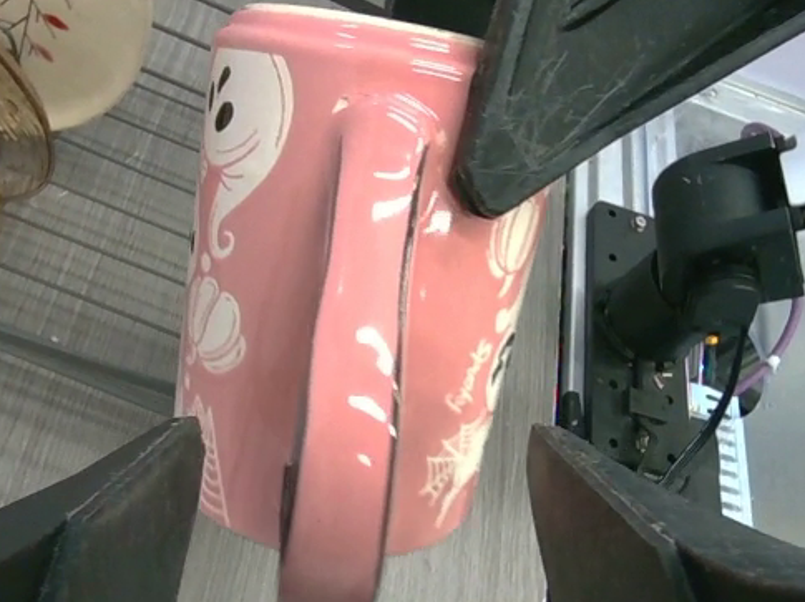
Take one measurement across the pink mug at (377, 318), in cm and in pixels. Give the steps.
Real span: about 7.4 cm
Edges: (189, 299), (514, 333)
Span in the image = sqrt((514 - 189)^2 + (333 - 299)^2) = 327 px
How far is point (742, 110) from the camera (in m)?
0.638
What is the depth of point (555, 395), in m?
0.452
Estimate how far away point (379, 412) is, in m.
0.115
